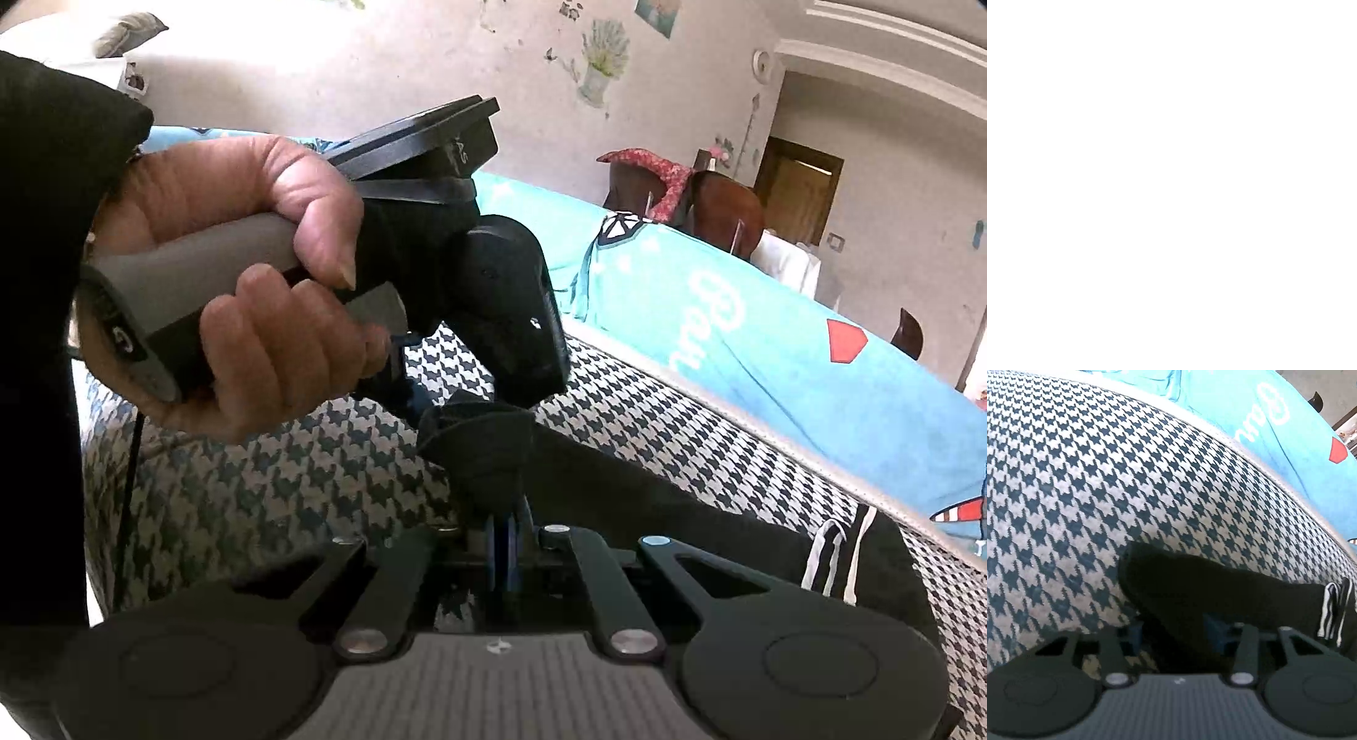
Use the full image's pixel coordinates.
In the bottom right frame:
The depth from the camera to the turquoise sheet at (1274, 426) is 12.7 in.
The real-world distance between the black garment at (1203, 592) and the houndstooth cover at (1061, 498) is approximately 5.9 in.
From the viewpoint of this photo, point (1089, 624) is 5.3 in away.
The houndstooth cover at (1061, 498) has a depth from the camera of 6.5 in.
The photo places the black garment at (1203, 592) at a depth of 6.9 in.
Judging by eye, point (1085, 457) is 7.6 in from the camera.
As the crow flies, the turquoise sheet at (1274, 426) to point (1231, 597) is 13.8 in.
